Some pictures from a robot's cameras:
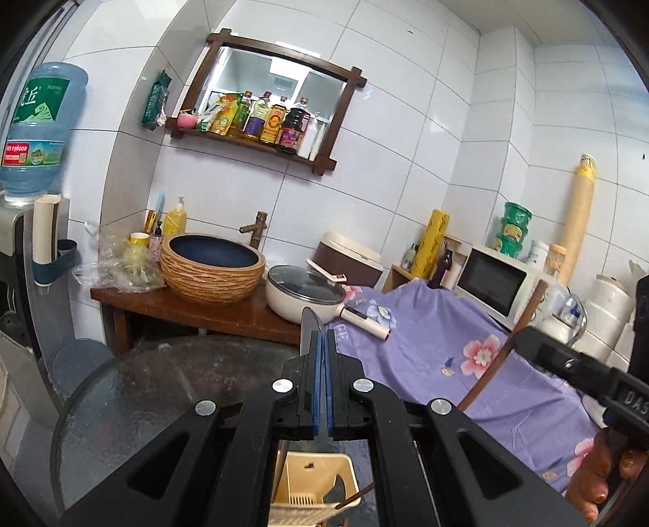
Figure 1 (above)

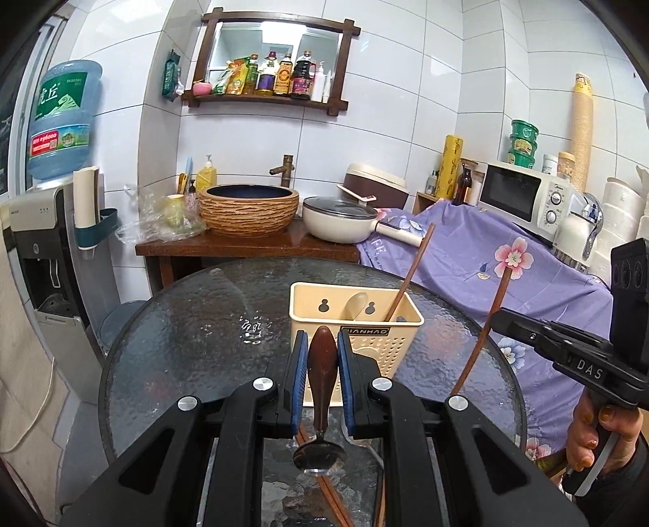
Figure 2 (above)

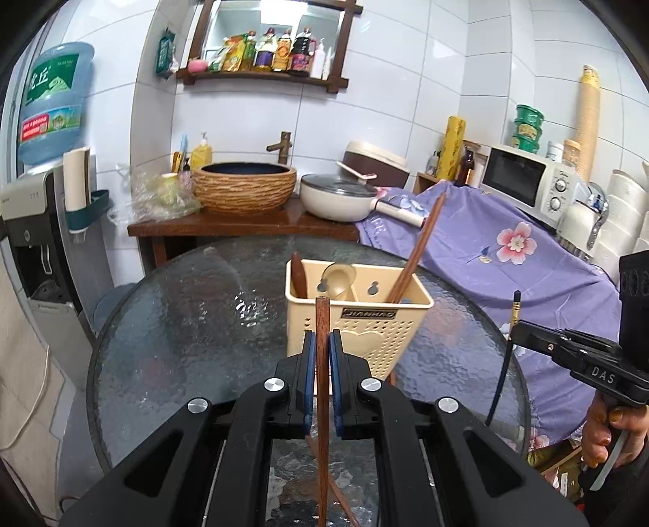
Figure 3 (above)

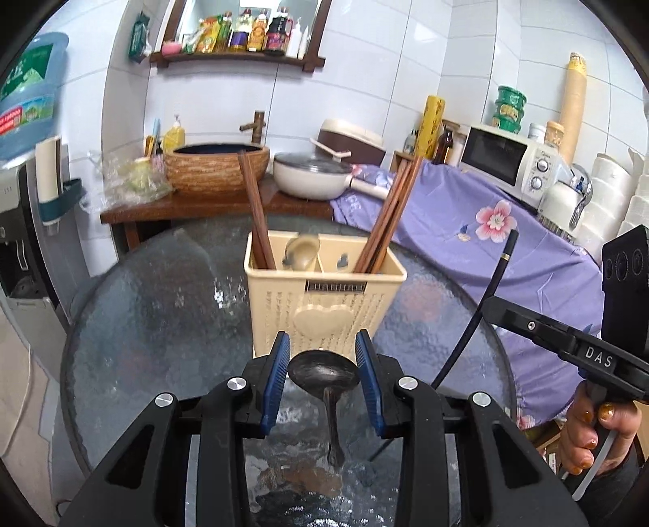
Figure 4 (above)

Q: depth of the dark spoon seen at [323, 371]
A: 4.7 inches
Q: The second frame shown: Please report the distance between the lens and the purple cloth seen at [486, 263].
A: 31.2 inches
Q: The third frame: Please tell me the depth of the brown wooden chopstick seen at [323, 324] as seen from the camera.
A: 4.7 inches
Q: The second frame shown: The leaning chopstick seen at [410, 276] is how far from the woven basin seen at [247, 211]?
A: 23.8 inches
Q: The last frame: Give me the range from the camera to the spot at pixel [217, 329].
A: 12.7 inches
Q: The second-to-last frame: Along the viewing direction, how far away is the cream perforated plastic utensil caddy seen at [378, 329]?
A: 9.2 inches
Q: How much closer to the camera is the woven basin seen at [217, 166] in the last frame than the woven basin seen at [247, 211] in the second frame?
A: 4.3 inches
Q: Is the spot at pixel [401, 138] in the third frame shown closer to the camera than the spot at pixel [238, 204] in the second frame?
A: no
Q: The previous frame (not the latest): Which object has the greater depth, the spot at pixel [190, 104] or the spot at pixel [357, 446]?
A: the spot at pixel [190, 104]
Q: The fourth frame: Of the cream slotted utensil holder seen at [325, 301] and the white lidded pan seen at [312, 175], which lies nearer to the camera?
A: the cream slotted utensil holder
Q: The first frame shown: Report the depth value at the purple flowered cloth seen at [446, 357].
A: 31.4 inches
